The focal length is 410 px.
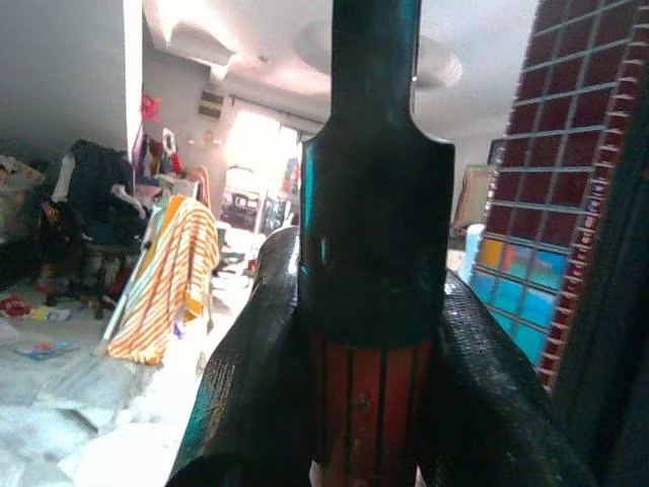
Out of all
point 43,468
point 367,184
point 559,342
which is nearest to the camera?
point 367,184

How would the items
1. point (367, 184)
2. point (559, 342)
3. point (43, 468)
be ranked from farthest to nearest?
point (43, 468), point (559, 342), point (367, 184)

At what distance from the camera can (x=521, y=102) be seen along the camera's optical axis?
0.581 meters

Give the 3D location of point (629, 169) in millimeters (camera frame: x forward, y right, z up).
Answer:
(462, 339, 82)

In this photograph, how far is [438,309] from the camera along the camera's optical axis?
2.37 inches

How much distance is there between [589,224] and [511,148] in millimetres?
158

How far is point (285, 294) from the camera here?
0.068 meters

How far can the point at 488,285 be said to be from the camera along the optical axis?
1.905ft

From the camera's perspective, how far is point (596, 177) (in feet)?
1.567

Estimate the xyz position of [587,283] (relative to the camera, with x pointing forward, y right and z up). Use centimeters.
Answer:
(48.8, 30.8, -4.9)

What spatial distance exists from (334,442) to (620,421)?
604mm

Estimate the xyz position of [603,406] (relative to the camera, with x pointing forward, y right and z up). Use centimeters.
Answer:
(50.6, 34.0, -20.2)

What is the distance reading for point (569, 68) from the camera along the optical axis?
522 mm

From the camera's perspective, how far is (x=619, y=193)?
1.534 ft

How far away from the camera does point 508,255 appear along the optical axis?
0.559m

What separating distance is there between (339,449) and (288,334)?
22 mm

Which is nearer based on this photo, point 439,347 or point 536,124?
point 439,347

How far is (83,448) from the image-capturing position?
1.327 m

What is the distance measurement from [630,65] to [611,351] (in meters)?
0.331

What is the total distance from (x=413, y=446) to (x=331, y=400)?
1.5 centimetres

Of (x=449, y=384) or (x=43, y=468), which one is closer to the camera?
(x=449, y=384)

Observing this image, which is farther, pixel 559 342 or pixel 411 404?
pixel 559 342
